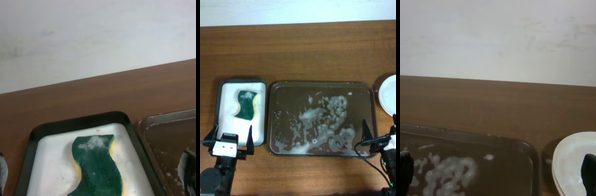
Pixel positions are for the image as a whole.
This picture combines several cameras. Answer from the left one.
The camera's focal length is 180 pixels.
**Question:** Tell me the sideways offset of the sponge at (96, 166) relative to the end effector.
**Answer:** right by 0.4 cm

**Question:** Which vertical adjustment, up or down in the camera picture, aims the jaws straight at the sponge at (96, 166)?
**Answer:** down

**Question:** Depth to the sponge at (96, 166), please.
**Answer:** around 25.8 cm

